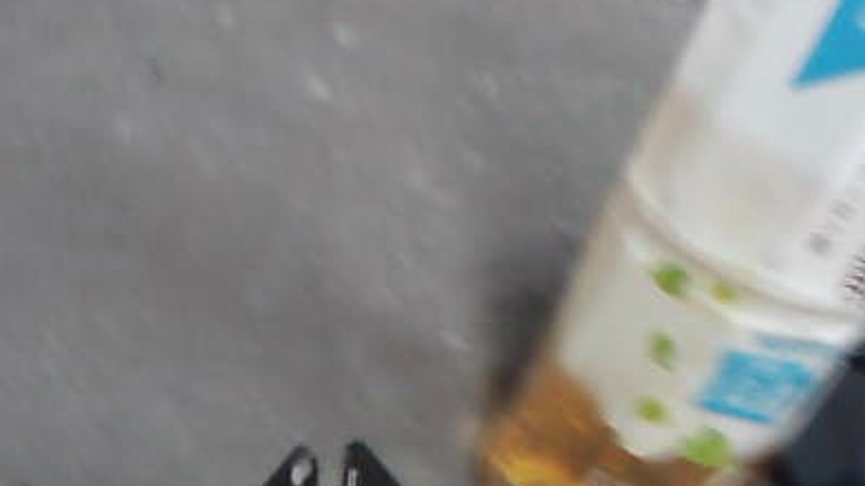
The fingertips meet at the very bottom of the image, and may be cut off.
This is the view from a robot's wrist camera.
1. find the forward offset of the bottle seen at (841, 96) from the fingertips along the tool axis
a) 0.04 meters
b) 0.14 meters
c) 0.08 meters
c
2. According to the camera on the gripper, do we move up or down to point at the bottle seen at (841, 96)?
a) up
b) down
a
3. lateral delta fingertips to the bottle seen at (841, 96)
a) 0.09 meters left
b) 0.09 meters right
b
